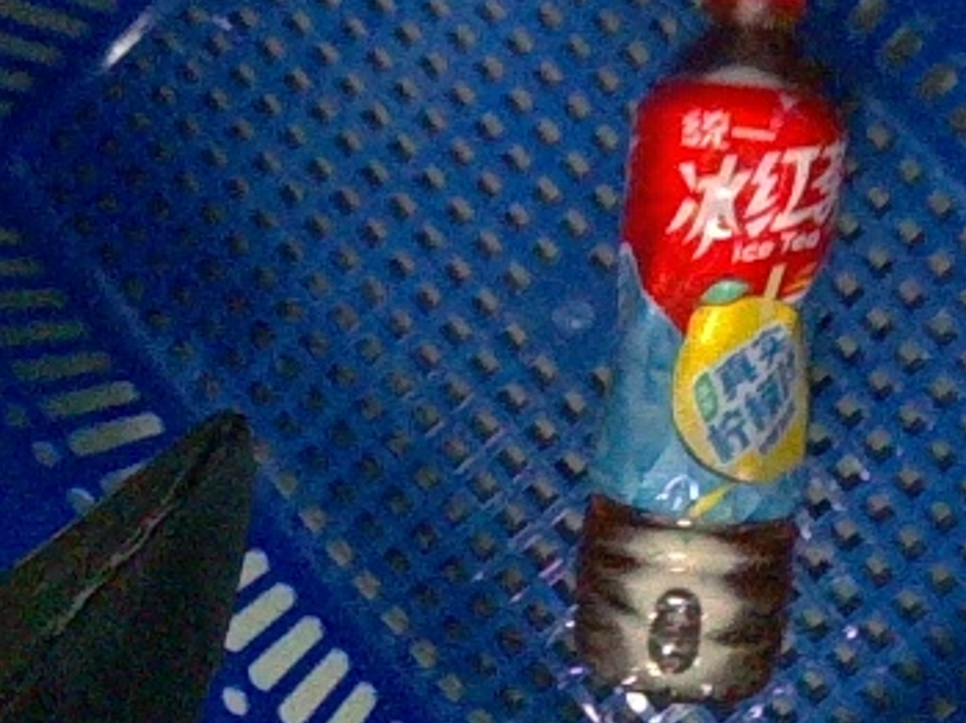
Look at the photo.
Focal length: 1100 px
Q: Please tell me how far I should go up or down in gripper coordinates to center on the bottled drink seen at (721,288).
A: Down: 4.0 in
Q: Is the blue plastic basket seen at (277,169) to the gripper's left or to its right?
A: Left
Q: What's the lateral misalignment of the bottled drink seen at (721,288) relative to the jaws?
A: Right: 0.9 in
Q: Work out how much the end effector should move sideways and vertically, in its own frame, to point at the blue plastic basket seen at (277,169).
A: Left: 4.9 in / down: 4.4 in
